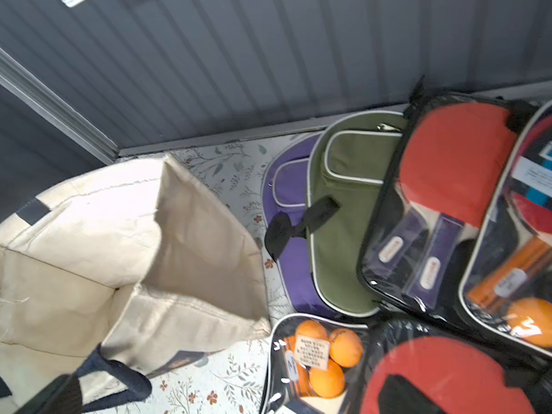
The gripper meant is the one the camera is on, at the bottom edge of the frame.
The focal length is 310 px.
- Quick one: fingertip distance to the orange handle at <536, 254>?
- 14.3 in
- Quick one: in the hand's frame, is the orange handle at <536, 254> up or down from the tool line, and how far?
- down by 3.0 in
